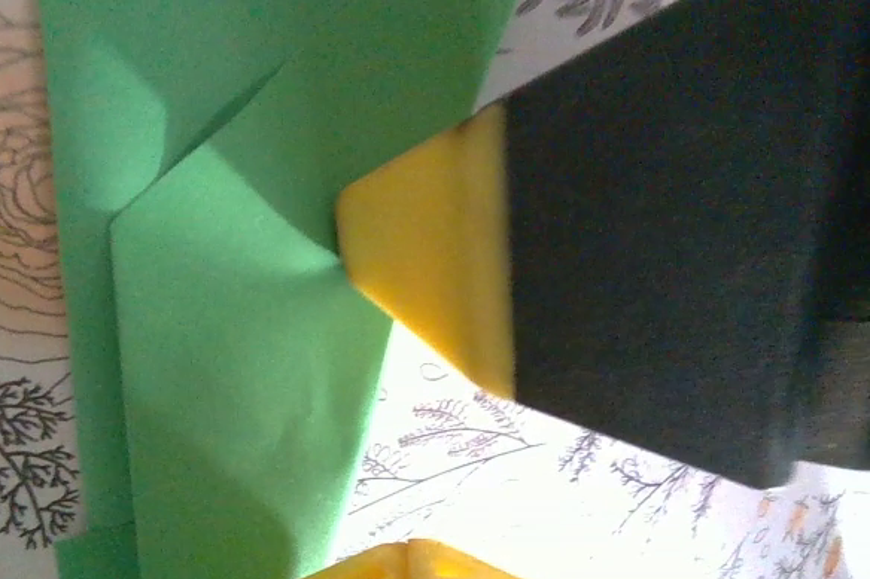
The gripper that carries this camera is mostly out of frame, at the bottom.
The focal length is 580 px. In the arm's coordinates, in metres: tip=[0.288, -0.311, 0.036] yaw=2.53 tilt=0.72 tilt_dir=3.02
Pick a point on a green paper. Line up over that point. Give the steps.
Green paper: pixel (97, 561)
Spot straight below the gripper: (349, 532)
Error right in the picture ≈ -0.042 m
Error up in the picture ≈ 0.007 m, after correcting for the viewing angle (in raw pixels, the point is below the landing spot)
Picture right, in the arm's axes = (cos(yaw), sin(yaw)) = (cos(2.53), sin(2.53)) = (-0.819, 0.574)
Picture up, in the arm's axes = (-sin(yaw), cos(yaw)) = (-0.574, -0.819)
Move = error right × picture right + error up × picture up = -0.042 × (-0.819, 0.574) + 0.007 × (-0.574, -0.819) = (0.030, -0.030) m
New position = tip + move = (0.288, -0.311) + (0.030, -0.030) = (0.318, -0.341) m
Distance to move = √(0.030² + (-0.030)²) = 0.042 m
Already lined up (within 0.02 m)? 0.042 ≥ 0.02, so no
